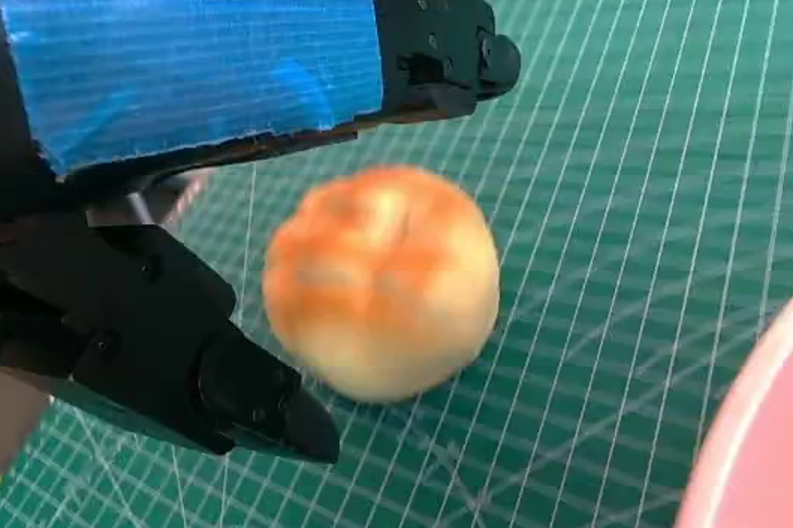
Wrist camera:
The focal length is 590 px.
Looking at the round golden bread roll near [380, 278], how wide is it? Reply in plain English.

In reality, the round golden bread roll near [380, 278] is 7.3 cm wide.

